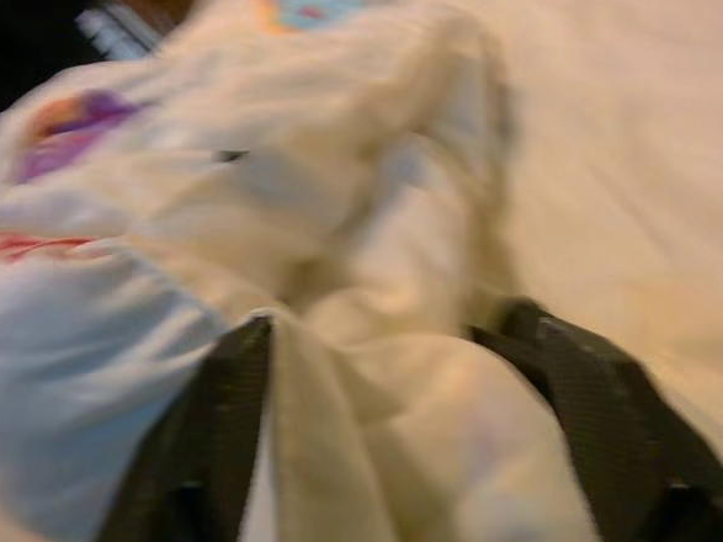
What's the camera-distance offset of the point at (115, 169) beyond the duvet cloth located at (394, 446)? Around 2.4 inches deeper.
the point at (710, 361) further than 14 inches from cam Nope.
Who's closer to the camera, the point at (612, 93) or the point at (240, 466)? It's the point at (240, 466).
